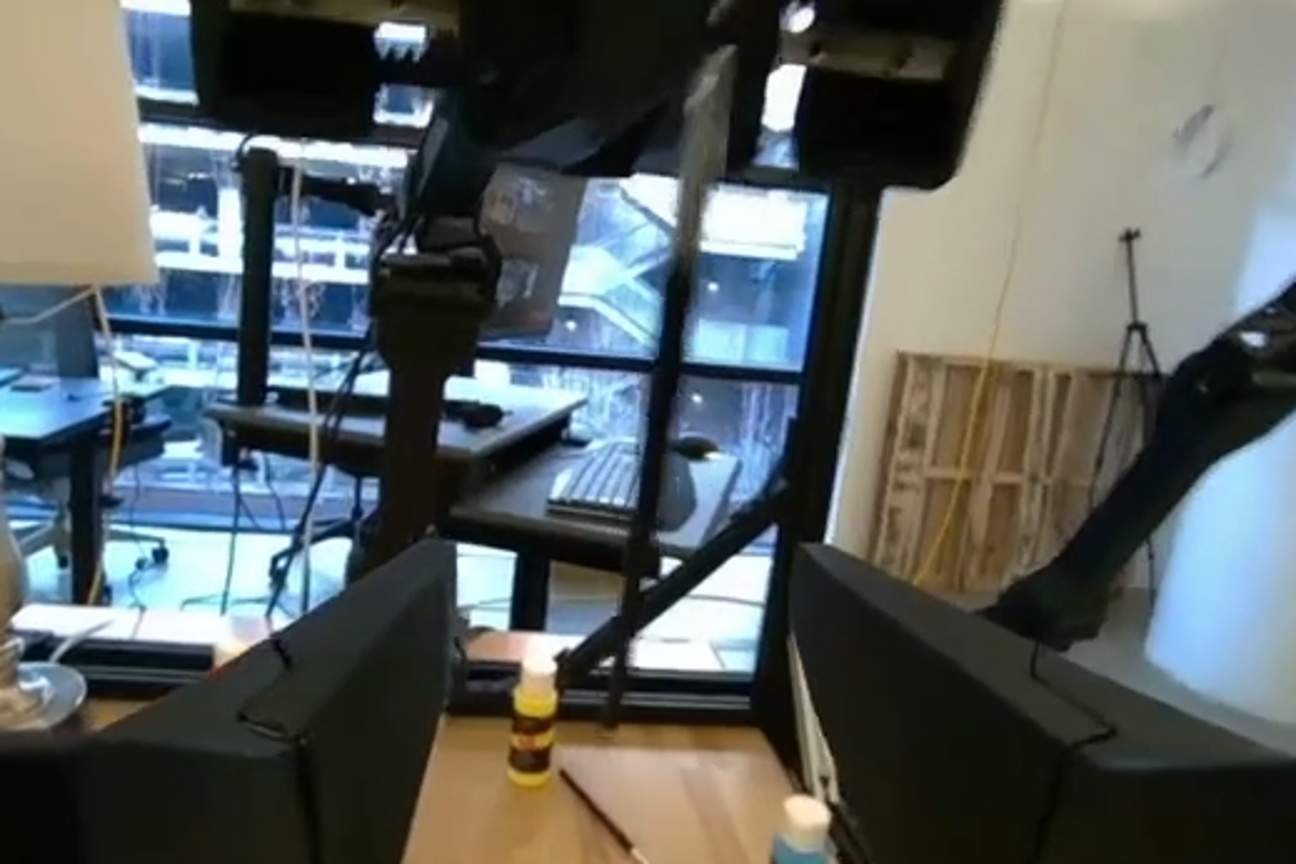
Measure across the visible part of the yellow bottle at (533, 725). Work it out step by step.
Actual size ≈ 10.2 cm
Opposite edges: (529, 786), (539, 656)
Size in pixels = √((539 - 529)² + (786 - 656)²) = 130 px
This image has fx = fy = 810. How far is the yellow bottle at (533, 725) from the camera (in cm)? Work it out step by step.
Distance = focal length × actual size / size in pixels = 810 × 10.2 / 130 = 63.6 cm
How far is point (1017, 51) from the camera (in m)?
3.014
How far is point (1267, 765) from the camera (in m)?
0.044
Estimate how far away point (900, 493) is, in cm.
346.9
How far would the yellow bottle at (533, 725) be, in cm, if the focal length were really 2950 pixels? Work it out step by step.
Distance = focal length × actual size / size in pixels = 2950 × 10.2 / 130 = 231.5 cm
